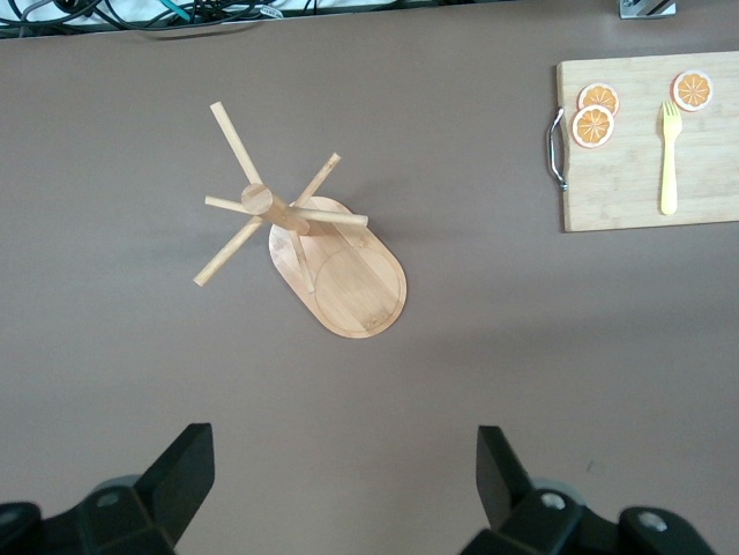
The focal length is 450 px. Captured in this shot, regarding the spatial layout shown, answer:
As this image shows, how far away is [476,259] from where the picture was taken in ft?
2.11

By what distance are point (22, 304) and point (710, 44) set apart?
1.05m

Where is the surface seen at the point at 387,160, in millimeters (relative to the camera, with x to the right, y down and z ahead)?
(20, -173, 632)

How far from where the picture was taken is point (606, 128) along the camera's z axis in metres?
0.62

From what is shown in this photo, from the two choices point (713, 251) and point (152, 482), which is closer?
point (152, 482)

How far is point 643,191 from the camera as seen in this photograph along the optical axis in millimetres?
634

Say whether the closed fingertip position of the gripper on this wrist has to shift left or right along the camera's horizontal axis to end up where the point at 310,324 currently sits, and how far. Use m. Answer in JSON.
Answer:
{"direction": "left", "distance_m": 0.079}

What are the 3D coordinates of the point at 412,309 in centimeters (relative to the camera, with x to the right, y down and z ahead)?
(5.7, 3.8, 64.3)

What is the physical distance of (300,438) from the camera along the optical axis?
64.4cm

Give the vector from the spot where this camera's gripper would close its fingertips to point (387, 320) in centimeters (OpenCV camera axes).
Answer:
(3.0, -0.8, 46.9)

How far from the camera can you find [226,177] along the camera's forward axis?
0.62m

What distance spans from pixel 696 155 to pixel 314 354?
617mm

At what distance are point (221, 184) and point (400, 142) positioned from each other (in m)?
0.26

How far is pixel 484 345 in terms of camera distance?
650 mm

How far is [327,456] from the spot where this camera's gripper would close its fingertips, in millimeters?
521

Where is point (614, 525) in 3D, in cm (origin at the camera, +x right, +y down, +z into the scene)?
(5.7, 5.7, 10.5)

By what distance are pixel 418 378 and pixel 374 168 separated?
1.007 ft

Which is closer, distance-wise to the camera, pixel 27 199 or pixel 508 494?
pixel 508 494

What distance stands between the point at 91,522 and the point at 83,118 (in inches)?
26.52

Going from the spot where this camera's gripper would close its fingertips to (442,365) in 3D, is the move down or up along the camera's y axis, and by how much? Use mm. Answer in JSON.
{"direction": "down", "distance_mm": 58}

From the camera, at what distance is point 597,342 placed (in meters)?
0.66

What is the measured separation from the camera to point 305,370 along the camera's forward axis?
64.0 cm

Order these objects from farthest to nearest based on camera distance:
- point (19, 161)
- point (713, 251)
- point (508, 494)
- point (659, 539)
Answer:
point (713, 251)
point (19, 161)
point (508, 494)
point (659, 539)

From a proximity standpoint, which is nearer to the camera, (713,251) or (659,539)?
(659,539)

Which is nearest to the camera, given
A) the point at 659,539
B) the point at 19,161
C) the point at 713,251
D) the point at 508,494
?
the point at 659,539

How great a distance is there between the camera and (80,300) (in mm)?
621

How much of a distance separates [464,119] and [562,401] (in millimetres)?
435
